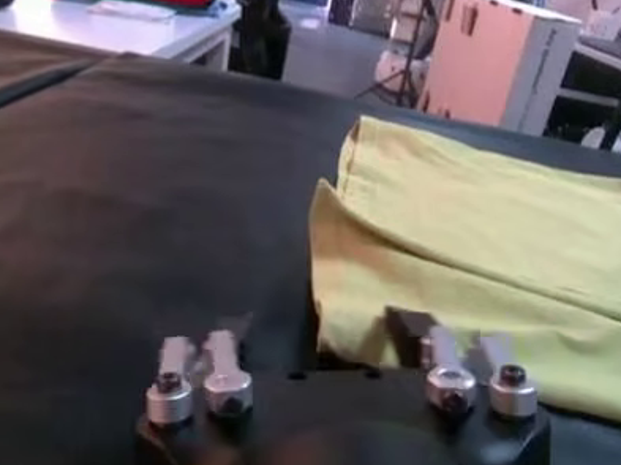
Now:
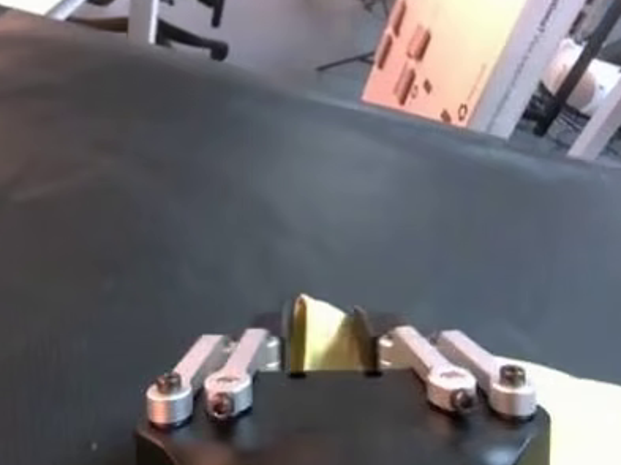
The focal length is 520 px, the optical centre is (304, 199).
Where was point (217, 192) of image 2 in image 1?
[261, 123]
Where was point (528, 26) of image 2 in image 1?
[521, 90]
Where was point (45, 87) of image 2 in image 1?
[164, 84]
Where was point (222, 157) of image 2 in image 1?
[264, 112]
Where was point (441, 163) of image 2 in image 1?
[406, 125]
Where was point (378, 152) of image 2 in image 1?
[363, 118]
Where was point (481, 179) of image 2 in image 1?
[433, 132]
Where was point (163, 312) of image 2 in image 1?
[231, 155]
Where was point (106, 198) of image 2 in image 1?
[201, 121]
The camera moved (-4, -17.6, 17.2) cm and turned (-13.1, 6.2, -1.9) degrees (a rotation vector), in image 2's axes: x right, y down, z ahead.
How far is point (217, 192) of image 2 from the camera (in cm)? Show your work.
Match in image 1: (261, 123)
Lens distortion: small
Corrected for the turn = (261, 123) rotated by (13.1, -6.2, 1.9) degrees = (204, -10)
Disparity in y = -10 − 192 = -202 px
Pixels from centre = -10 − 199 = -209 px
Depth = (focal length × move down − pixels from centre × move ahead) / disparity = (520 × (-17.6) − (-209) × 17.2) / (-202) = (-9152 − (-3594.8)) / (-202) = -5557.2 / (-202) = 27.5 cm
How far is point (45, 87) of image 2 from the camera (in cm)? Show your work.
Match in image 1: (164, 84)
Lens distortion: small
Corrected for the turn = (164, 84) rotated by (13.1, -6.2, 1.9) degrees = (93, -64)
Disparity in y = -64 − 87 = -151 px
Pixels from centre = -64 − 199 = -263 px
Depth = (focal length × move down − pixels from centre × move ahead) / disparity = (520 × (-17.6) − (-263) × 17.2) / (-151) = (-9152 − (-4523.6)) / (-151) = -4628.4 / (-151) = 30.7 cm
